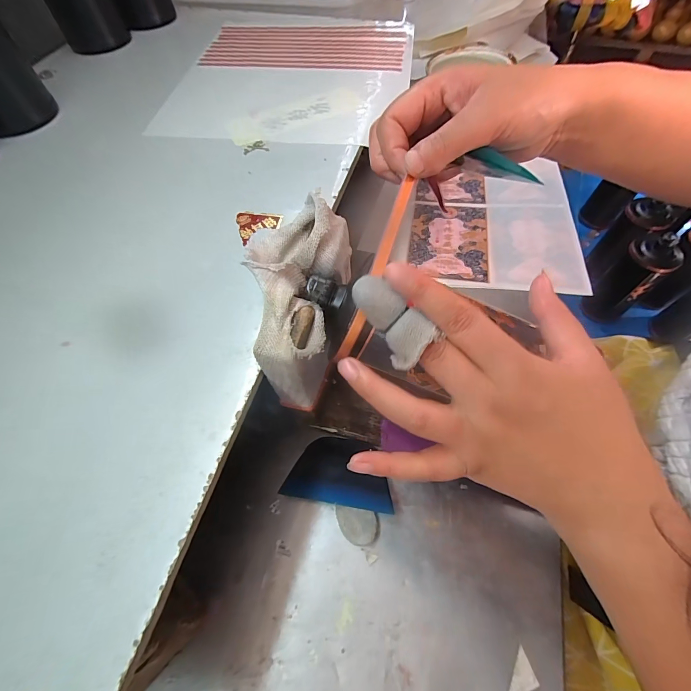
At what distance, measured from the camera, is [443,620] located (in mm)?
246

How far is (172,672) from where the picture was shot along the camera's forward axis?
0.239 metres

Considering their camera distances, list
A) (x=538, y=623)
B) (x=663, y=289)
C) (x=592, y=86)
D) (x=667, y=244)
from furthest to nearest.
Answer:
(x=663, y=289), (x=667, y=244), (x=538, y=623), (x=592, y=86)

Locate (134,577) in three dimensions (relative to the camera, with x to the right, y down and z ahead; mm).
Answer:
(-102, 112, 167)

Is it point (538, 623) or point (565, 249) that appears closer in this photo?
point (538, 623)

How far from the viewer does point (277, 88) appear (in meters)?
0.399

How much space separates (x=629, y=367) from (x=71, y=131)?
71.9cm

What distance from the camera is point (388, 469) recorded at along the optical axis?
18.9cm

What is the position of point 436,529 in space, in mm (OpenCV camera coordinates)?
(72, 146, 273)

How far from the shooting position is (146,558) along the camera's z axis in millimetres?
170

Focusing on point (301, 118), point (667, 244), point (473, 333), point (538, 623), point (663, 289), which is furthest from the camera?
point (663, 289)

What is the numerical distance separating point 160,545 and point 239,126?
14.69 inches

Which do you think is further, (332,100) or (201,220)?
(201,220)

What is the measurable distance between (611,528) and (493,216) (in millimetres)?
381

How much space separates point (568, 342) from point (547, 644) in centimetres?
21.0

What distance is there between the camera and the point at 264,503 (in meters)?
0.290

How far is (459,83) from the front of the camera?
0.215m

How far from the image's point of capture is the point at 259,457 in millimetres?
308

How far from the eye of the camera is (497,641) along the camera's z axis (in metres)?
0.238

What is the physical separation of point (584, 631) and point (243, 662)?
307mm

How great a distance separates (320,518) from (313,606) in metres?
0.058

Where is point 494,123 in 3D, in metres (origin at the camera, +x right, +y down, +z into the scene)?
(0.090, -0.134, 0.208)
